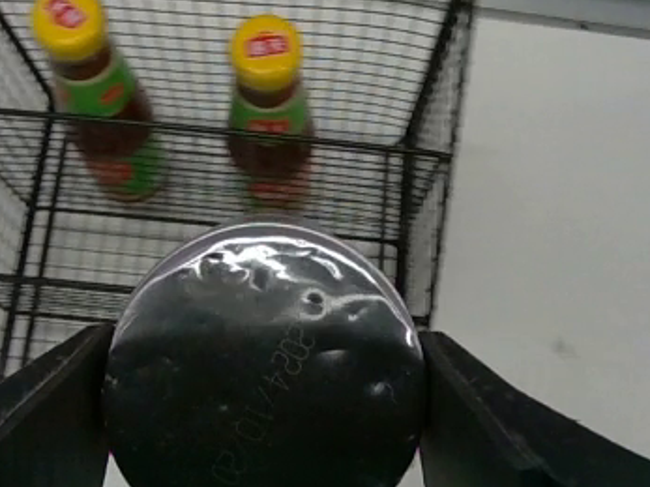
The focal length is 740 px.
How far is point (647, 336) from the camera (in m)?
0.520
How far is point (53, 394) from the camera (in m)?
0.109
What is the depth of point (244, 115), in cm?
36.1
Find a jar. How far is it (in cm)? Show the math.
Pixel: (263, 369)
Opposite edges: (103, 387), (424, 387)
Size in pixels = 424 - 103 = 321 px
Physical size ≈ 5.5 cm
Depth = focal length × physical size / size in pixels = 740 × 5.5 / 321 = 12.7 cm
